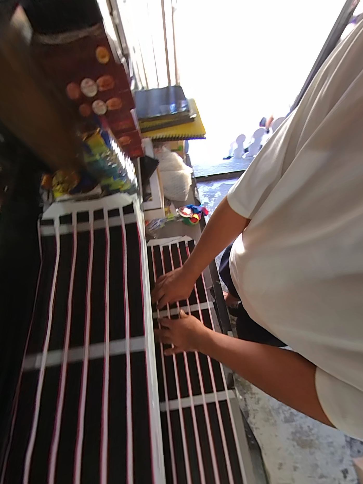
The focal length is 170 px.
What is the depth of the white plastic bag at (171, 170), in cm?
70.5
